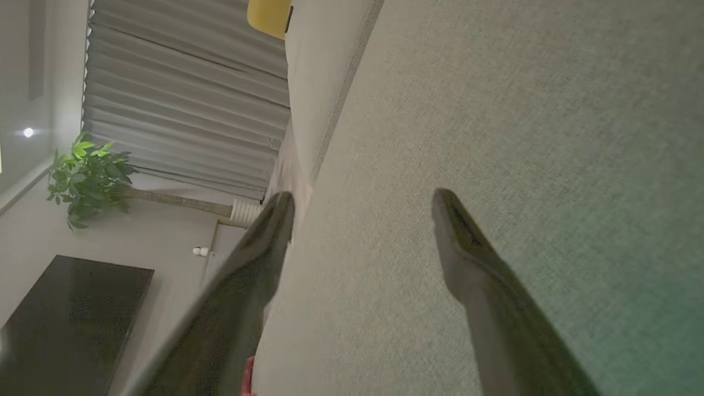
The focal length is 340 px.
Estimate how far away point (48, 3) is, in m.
3.047
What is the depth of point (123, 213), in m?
3.395
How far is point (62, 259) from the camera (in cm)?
261.0
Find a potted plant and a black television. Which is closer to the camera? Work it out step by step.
Potted plant: pixel (88, 177), depth ≈ 303.0 cm
Black television: pixel (67, 320), depth ≈ 225.5 cm
Compare the depths: 225.5 < 303.0
Closer: black television
